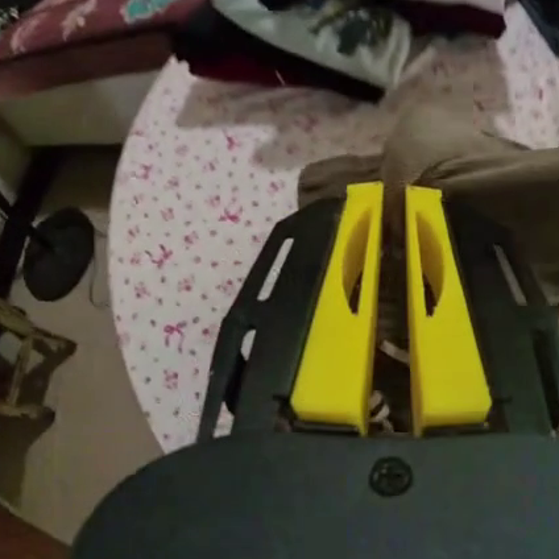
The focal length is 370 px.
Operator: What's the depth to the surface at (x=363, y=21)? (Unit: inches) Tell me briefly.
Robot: 14.1 in.
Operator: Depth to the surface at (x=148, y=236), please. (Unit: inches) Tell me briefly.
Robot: Maybe 16.9 in.
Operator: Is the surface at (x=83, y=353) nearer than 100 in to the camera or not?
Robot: yes
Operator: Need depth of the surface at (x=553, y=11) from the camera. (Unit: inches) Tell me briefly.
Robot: I'd estimate 14.7 in.
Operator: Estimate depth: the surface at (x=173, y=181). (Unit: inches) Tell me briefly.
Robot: About 17.6 in from the camera.
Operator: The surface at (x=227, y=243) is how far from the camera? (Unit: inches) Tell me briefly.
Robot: I'd say 15.8 in.
